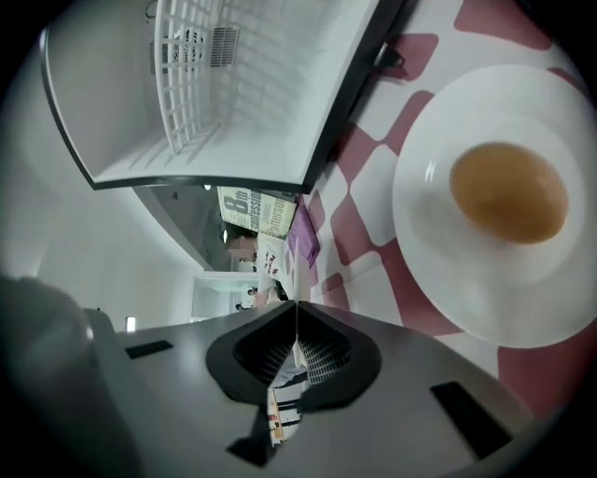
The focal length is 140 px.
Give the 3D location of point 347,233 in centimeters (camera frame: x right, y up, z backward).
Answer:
(6.4, 0.2, -18.4)

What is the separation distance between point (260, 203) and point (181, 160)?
24.5cm

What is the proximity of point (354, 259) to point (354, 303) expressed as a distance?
0.056 m

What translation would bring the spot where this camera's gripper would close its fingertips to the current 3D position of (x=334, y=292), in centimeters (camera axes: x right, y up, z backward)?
(6.0, -3.4, -9.7)

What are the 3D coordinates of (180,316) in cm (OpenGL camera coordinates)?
(-257.8, -176.9, -226.8)

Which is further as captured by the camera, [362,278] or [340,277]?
[340,277]

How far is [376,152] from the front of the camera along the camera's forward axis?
0.427 ft

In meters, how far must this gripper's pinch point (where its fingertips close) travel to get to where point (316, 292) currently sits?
0.171

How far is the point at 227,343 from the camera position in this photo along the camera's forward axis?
0.165ft

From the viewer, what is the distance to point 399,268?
0.106 m

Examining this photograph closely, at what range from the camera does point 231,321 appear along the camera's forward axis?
0.070m

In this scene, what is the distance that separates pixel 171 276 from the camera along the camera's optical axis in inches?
101.08

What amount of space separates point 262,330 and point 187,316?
12.184ft

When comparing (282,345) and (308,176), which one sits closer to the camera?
(282,345)

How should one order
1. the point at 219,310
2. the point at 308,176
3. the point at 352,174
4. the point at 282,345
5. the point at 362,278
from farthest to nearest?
the point at 219,310 → the point at 308,176 → the point at 352,174 → the point at 362,278 → the point at 282,345

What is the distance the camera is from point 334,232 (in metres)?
0.217

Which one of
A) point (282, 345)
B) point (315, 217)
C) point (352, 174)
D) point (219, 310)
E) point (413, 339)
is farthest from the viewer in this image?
point (219, 310)

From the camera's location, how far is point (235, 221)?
484mm

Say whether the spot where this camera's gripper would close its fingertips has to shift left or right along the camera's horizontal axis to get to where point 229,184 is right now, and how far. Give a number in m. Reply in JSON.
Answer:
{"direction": "left", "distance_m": 0.100}

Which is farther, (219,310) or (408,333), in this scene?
(219,310)

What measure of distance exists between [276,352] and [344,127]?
279 millimetres

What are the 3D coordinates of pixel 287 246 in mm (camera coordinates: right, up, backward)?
(-41, -41, -490)

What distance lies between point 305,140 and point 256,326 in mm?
224

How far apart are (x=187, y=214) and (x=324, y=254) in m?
4.346

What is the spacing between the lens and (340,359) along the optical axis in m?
0.058

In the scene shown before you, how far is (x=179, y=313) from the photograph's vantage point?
2.299 meters

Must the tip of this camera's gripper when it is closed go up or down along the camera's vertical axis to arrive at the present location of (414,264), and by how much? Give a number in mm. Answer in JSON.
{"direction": "up", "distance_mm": 32}
